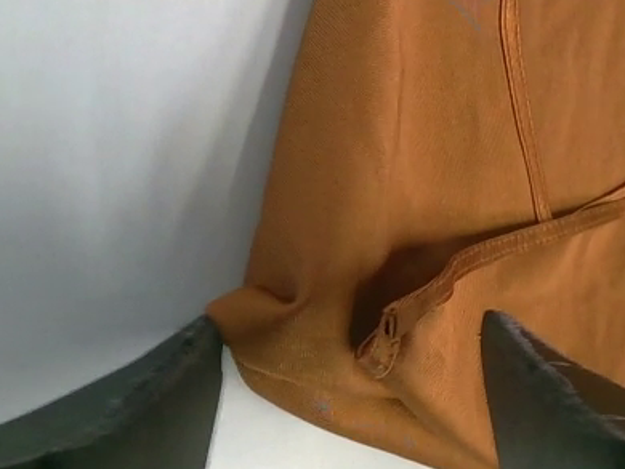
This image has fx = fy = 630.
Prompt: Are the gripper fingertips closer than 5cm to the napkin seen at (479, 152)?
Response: no

